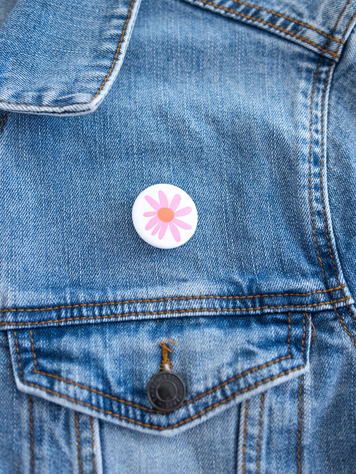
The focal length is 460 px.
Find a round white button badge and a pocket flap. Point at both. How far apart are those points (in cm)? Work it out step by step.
Round white button badge: at (164, 216), depth ~ 19.1 cm
Pocket flap: at (138, 355), depth ~ 18.4 cm
Difference in the image plane ~ 5.6 cm
Depth difference = 19.1 - 18.4 = 0.7 cm
Straight-line distance = sqrt(difference in the image plane**2 + depth difference**2) = sqrt(5.6**2 + 0.7**2) = 5.6 cm
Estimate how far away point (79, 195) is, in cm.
19.4
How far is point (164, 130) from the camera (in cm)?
20.4
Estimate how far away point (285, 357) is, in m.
0.183
